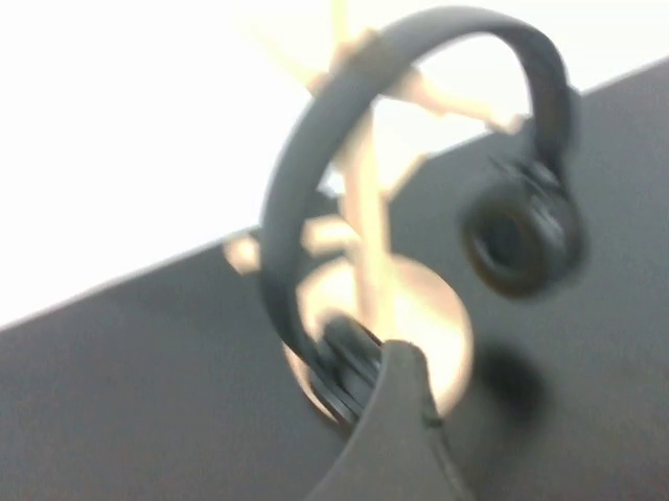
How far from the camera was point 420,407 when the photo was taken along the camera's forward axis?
0.289ft

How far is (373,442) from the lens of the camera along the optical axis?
0.255ft

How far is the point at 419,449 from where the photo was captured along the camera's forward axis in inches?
2.98

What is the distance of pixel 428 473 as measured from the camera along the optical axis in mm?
70

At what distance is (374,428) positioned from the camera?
8.1 cm

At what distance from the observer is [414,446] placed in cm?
7.6

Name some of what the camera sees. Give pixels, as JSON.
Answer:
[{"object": "stand", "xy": [361, 209]}, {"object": "headphones", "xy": [315, 168]}]

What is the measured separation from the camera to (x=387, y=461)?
72 mm

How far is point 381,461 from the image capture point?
0.07 m
